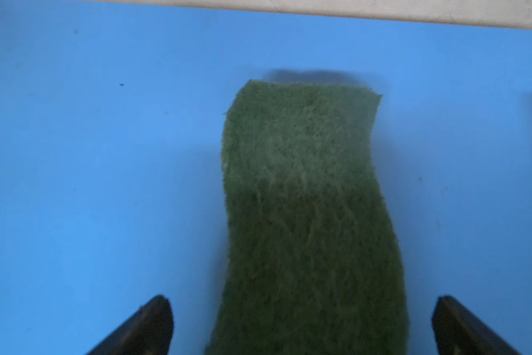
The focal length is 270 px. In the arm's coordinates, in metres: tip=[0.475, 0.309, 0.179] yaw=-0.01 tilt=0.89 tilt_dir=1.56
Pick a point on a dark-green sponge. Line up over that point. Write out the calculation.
Dark-green sponge: pixel (314, 322)
Where the gripper would land: (300, 307)
Error right in the picture ≈ 0.005 m
Error up in the picture ≈ -0.004 m
Picture right, in the arm's axes = (cos(yaw), sin(yaw)) = (cos(-0.01), sin(-0.01)) = (1.000, -0.010)
Picture up, in the arm's axes = (-sin(yaw), cos(yaw)) = (0.010, 1.000)
Move = error right × picture right + error up × picture up = 0.005 × (1.000, -0.010) + (-0.004) × (0.010, 1.000) = (0.005, -0.004) m
Goal = tip + move = (0.475, 0.309) + (0.005, -0.004) = (0.480, 0.305) m
Distance to move = √(0.005² + (-0.004)²) = 0.006 m
Lined up before the move (within 0.02 m)? 0.006 < 0.02, so yes
